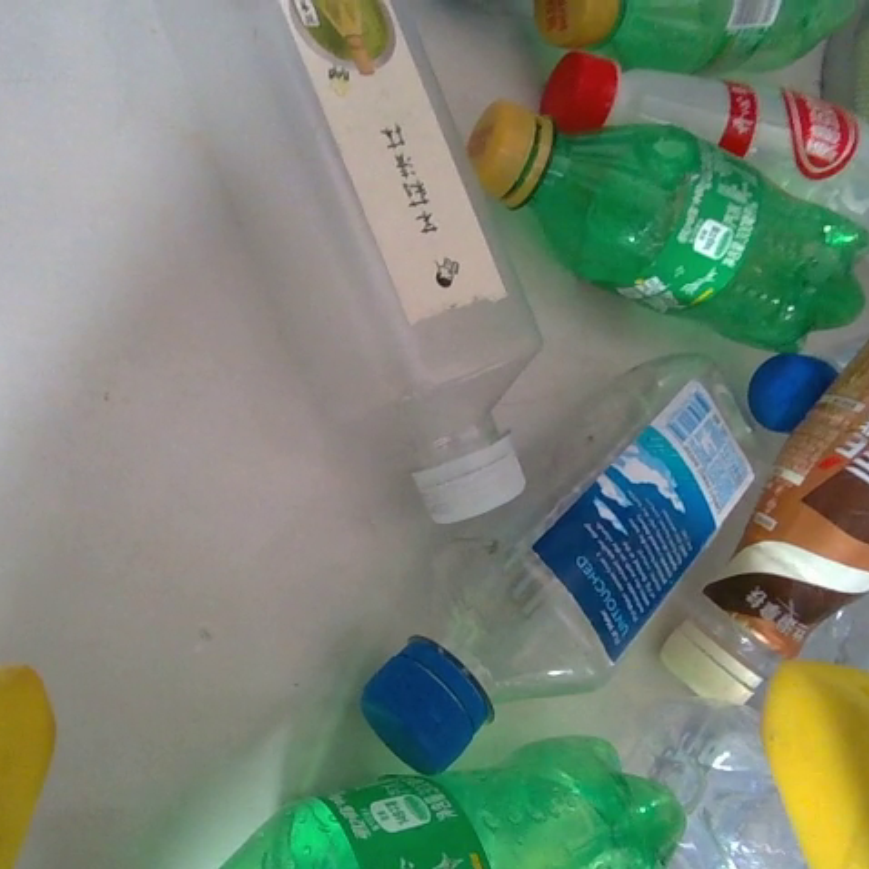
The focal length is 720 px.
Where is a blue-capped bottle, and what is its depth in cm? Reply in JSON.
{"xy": [548, 589], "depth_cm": 19.0}
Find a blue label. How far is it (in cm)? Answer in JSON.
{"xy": [640, 526], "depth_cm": 20.5}
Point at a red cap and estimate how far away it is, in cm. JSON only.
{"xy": [580, 91], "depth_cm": 26.3}
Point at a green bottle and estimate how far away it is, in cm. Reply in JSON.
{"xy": [557, 809], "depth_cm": 19.1}
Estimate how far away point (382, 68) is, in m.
0.185
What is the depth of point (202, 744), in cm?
19.4
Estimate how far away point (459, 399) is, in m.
0.194
